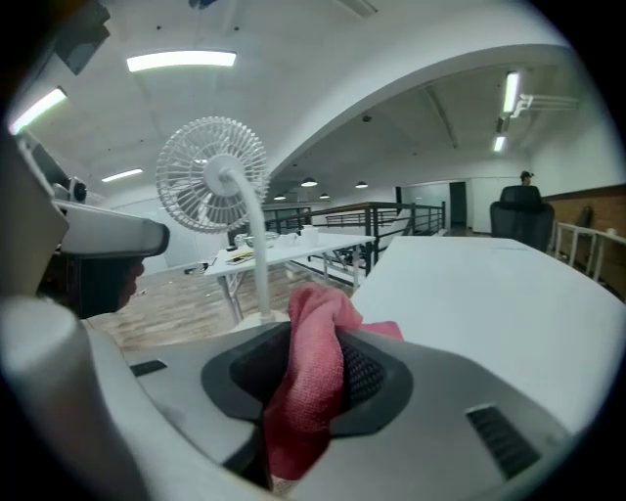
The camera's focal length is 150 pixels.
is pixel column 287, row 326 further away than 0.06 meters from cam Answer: yep
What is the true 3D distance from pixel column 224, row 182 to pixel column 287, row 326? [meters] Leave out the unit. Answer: 0.16
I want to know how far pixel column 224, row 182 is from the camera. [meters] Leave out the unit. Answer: 0.14
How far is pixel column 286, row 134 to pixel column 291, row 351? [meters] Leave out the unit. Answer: 3.24
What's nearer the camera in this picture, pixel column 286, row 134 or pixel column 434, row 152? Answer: pixel column 286, row 134
